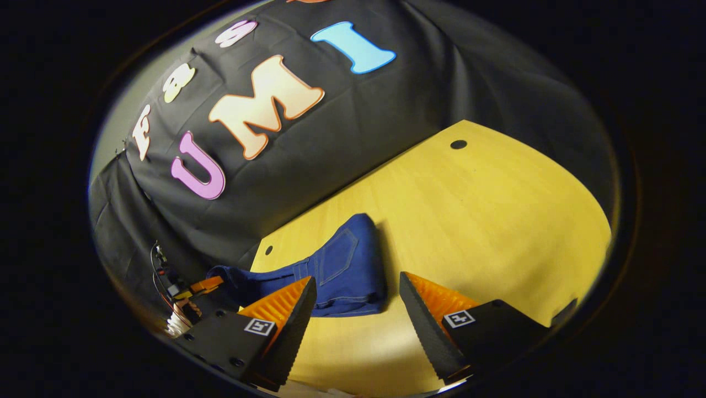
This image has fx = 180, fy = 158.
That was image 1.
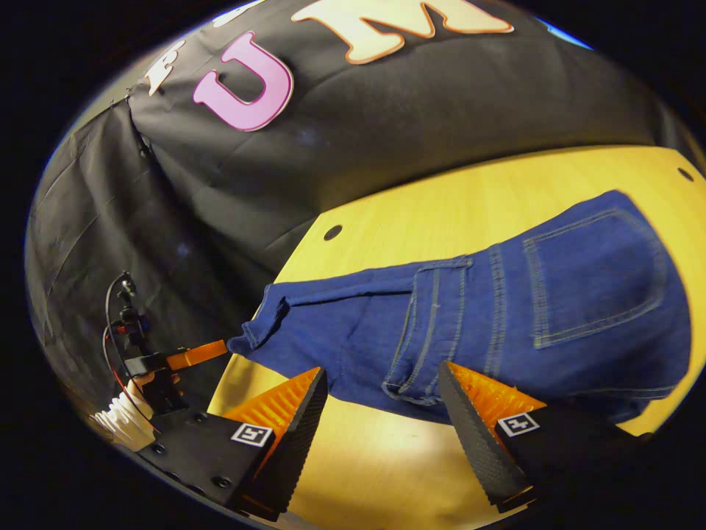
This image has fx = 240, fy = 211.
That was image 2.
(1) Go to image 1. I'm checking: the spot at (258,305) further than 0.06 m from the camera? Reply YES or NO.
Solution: YES
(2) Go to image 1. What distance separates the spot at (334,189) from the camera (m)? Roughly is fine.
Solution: about 0.66 m
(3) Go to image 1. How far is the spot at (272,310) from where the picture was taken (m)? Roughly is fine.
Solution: about 0.09 m
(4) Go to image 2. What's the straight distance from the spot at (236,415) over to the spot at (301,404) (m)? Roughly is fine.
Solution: about 0.04 m
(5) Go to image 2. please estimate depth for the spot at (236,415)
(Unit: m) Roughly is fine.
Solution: about 0.08 m
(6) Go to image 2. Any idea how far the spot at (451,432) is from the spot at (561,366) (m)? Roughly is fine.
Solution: about 0.10 m
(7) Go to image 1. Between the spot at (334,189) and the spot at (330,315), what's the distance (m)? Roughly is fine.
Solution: about 0.49 m
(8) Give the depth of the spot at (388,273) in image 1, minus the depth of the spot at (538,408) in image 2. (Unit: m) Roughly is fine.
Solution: 0.24 m
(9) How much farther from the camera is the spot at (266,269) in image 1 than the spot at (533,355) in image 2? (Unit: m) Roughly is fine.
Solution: 0.41 m
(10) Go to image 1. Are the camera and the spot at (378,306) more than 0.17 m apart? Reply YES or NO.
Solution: YES
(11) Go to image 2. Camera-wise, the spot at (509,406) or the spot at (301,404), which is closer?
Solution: the spot at (509,406)
